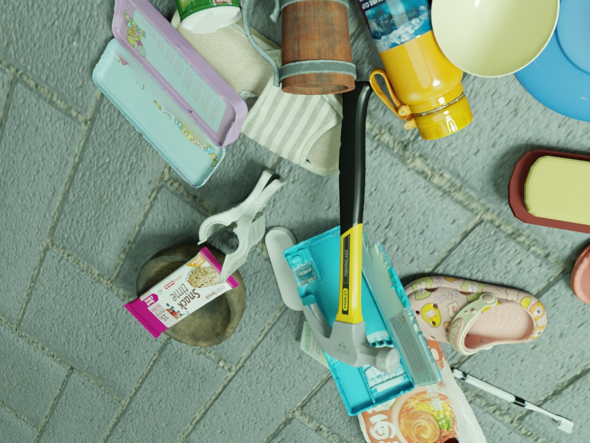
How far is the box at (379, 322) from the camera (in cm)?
70.4
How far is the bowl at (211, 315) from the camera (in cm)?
83.9
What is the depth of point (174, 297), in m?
0.785
